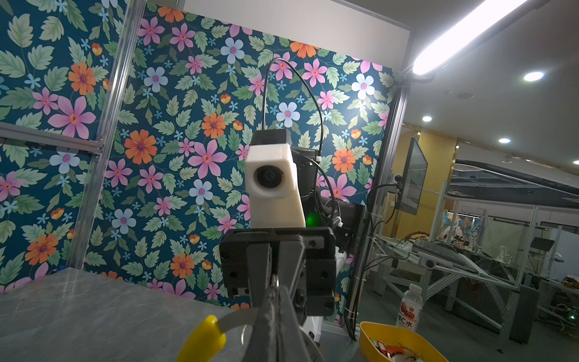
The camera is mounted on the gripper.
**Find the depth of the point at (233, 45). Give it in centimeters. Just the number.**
75.4

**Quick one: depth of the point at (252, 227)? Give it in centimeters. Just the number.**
20.3

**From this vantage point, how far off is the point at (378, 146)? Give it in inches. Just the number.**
30.2

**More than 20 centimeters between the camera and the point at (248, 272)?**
No.

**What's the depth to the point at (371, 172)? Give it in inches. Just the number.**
30.3

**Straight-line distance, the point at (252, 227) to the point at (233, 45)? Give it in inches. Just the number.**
30.3

